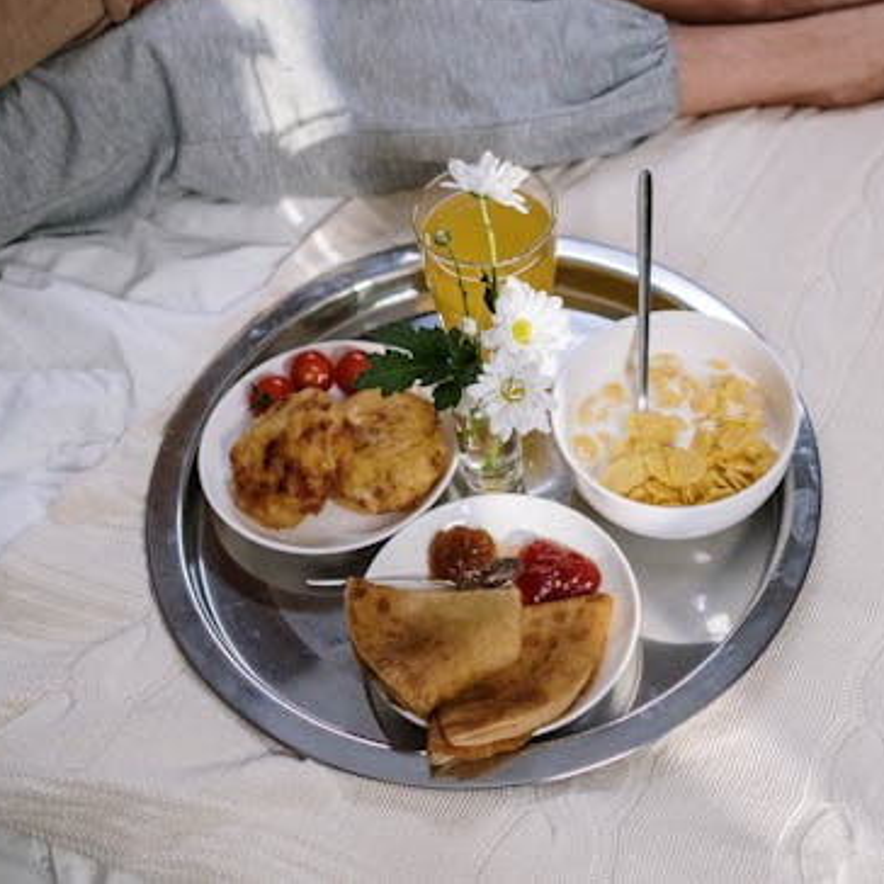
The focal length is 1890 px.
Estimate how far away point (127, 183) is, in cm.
131.0
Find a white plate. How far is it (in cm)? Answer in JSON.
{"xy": [511, 540], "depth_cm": 107.1}
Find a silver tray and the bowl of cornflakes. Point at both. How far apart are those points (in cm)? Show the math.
Silver tray: at (307, 627), depth ≈ 106.6 cm
Bowl of cornflakes: at (678, 428), depth ≈ 110.6 cm
Offset across the image ≈ 23.9 cm
Depth offset = 110.6 - 106.6 = 4.0 cm
Straight-line distance = sqrt(offset across the image^2 + depth offset^2) = sqrt(23.9^2 + 4.0^2) = 24.2 cm
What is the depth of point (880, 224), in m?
1.286
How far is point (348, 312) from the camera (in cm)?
125.3
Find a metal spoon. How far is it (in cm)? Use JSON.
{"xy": [644, 290], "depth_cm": 106.4}
